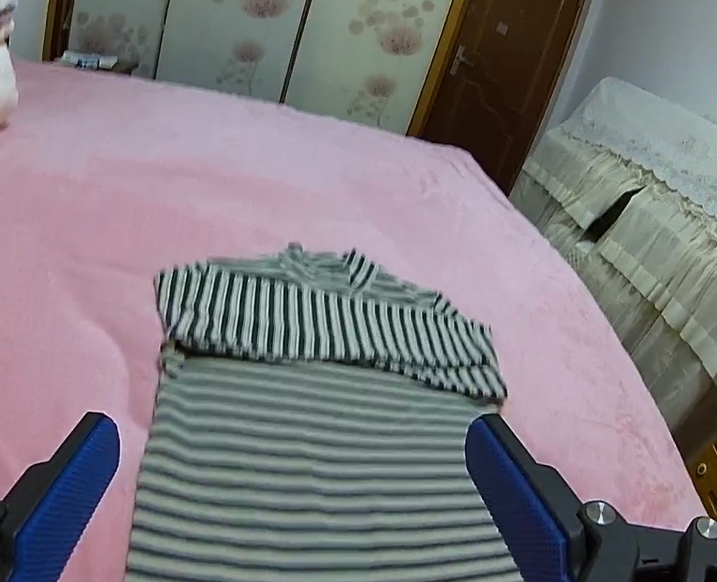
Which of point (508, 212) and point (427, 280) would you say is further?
point (508, 212)

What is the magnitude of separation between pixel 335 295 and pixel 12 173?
2.112 feet

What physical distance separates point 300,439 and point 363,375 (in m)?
0.126

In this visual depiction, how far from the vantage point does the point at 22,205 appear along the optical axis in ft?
1.816

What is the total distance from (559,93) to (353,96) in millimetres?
1653

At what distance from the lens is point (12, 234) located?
0.491 metres

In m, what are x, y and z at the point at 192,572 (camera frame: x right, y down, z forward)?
(-0.117, 0.215, 0.269)

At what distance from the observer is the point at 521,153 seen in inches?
119.05

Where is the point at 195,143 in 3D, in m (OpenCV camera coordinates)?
(-0.387, -0.362, 0.980)

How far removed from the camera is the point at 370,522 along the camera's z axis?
36.1 cm

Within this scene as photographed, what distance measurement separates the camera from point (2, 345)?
352 mm

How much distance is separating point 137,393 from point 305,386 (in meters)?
0.177

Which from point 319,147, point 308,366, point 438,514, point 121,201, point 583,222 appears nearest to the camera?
point 438,514

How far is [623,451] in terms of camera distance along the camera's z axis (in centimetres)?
55.9

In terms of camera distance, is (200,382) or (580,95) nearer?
(200,382)

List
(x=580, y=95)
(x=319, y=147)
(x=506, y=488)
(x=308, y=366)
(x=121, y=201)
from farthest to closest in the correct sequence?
(x=580, y=95) > (x=319, y=147) > (x=121, y=201) > (x=308, y=366) > (x=506, y=488)

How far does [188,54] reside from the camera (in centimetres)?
188.5

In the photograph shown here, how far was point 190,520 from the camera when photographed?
0.303m

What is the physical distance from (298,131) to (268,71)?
0.969 metres

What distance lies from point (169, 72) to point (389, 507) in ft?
7.412

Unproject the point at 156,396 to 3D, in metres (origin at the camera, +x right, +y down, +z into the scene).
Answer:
(-0.196, 0.105, 0.395)

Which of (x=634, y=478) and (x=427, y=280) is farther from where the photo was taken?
(x=427, y=280)

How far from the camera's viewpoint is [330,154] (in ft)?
3.924
